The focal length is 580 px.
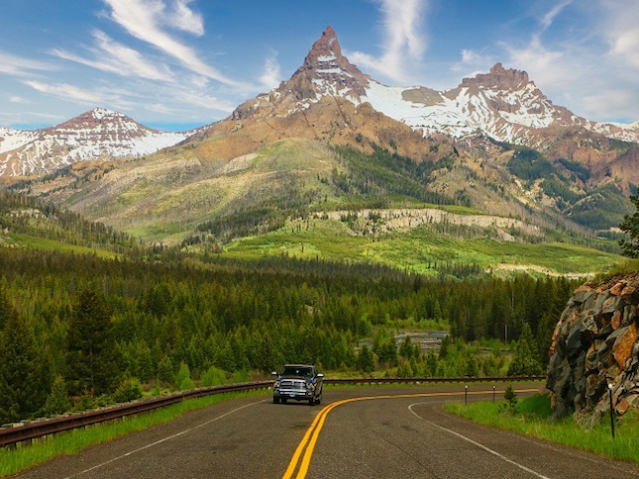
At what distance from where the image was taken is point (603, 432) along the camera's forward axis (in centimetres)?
1987

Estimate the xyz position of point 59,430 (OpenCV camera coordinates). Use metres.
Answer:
(-9.05, 6.65, 20.16)

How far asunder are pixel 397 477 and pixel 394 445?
5.59 metres

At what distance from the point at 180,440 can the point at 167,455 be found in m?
3.62

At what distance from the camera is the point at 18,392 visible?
58.7 meters

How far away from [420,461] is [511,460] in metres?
2.57

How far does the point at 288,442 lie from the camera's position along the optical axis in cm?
1846

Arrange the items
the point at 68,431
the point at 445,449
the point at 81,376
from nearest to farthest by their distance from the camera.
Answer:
the point at 445,449 → the point at 68,431 → the point at 81,376

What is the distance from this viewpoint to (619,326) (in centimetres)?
2563

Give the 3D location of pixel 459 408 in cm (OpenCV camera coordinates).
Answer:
(880, 1065, 3667)

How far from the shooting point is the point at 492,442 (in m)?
19.8

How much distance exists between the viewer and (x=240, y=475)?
42.2ft

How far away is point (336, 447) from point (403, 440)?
3088 millimetres

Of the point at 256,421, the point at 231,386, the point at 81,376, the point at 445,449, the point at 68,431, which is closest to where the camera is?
the point at 445,449

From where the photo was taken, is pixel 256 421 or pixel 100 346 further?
pixel 100 346

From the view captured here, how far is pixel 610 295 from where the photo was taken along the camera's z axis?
27.4 metres

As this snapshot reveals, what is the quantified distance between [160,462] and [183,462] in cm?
60

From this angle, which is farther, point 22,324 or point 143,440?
point 22,324

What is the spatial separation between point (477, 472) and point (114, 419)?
17.0 m

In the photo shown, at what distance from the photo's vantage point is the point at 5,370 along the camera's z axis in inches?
2328

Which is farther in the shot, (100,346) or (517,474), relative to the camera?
(100,346)

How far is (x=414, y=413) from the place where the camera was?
34.4 meters

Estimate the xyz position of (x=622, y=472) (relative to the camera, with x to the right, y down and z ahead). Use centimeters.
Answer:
(713, 549, 1372)
